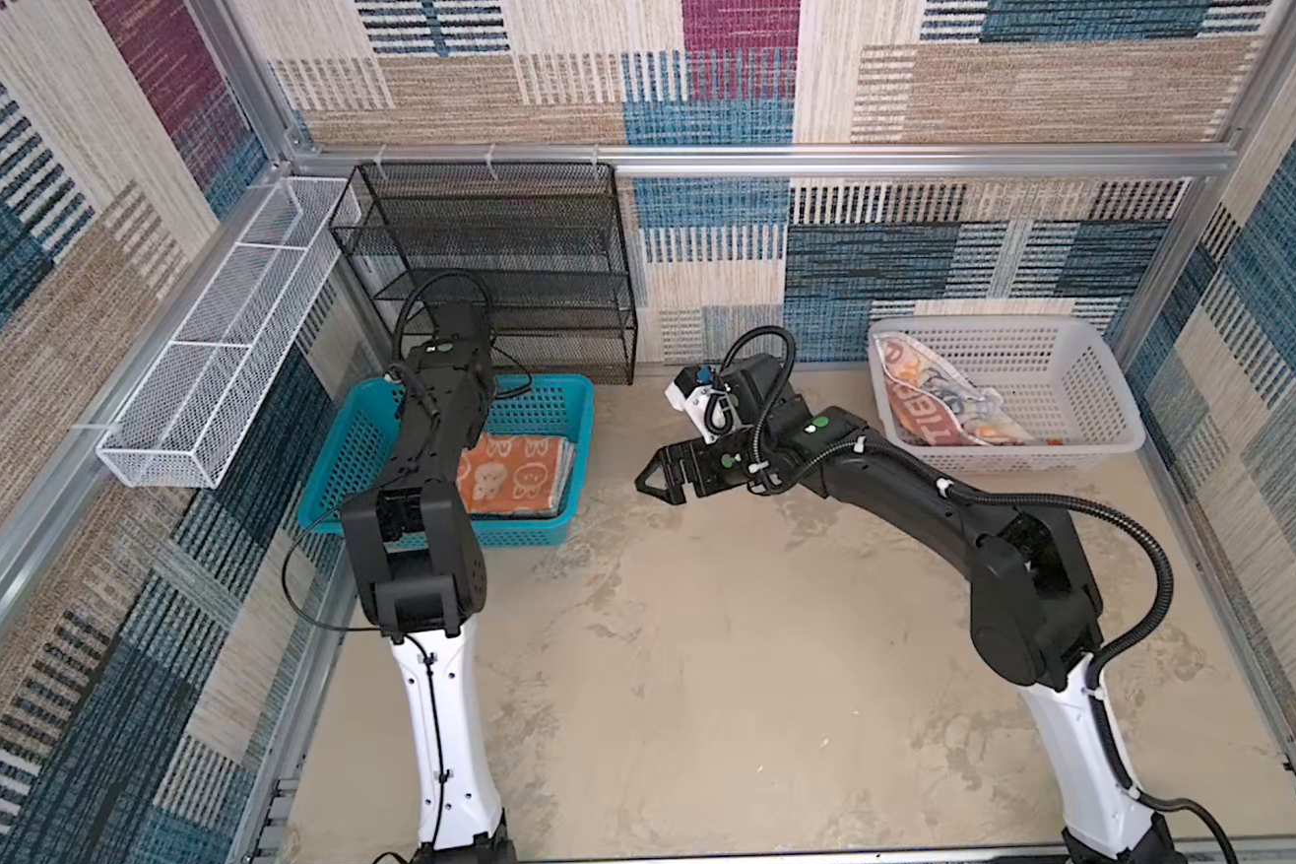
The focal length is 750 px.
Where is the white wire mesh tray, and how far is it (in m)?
(255, 300), 0.830 m
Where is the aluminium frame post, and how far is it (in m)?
(1134, 340), 1.203 m
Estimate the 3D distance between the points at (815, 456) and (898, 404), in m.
0.47
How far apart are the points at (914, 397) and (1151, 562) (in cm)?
63.0
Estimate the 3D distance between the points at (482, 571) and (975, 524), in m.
0.43
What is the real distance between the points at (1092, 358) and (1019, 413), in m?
0.13
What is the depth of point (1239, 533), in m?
0.99
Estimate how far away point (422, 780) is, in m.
0.65
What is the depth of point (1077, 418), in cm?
112.6
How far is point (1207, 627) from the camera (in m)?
0.94
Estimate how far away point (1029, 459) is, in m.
1.03
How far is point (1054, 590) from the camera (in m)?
0.59
